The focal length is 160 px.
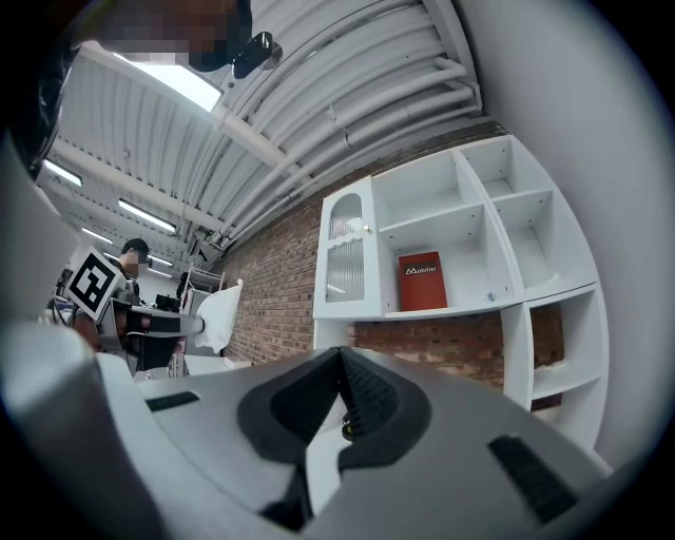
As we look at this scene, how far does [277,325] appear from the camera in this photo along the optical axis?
1.30m

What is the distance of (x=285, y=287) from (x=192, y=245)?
3425mm

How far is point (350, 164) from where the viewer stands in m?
1.36

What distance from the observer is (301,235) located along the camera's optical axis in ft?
5.03

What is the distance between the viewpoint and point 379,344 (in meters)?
0.77

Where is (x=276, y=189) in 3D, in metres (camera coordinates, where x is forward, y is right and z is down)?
(1.602, -0.697, -0.869)

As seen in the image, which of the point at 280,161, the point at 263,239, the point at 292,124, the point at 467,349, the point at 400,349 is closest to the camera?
the point at 467,349

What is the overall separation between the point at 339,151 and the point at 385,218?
2.919ft

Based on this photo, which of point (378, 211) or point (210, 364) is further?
point (210, 364)

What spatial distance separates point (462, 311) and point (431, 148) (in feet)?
4.12

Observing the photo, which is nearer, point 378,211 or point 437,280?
point 437,280

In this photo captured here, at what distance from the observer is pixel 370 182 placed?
2.312ft

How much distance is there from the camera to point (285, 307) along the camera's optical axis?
1317 millimetres

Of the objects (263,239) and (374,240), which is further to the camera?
(263,239)

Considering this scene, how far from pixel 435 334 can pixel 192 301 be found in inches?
107.69

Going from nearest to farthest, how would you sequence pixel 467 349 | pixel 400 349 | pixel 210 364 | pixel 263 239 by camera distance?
pixel 467 349 → pixel 400 349 → pixel 210 364 → pixel 263 239

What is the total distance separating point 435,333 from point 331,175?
1.58 m

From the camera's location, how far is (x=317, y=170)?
149.2 cm

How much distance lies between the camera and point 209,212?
243.5 centimetres

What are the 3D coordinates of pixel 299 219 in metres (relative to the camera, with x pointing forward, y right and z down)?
(1.673, -0.444, -0.521)

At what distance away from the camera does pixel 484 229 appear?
17.90 inches

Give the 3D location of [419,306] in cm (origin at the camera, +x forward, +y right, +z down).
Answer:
(58.6, 31.5, 15.4)

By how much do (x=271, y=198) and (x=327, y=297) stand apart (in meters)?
1.58
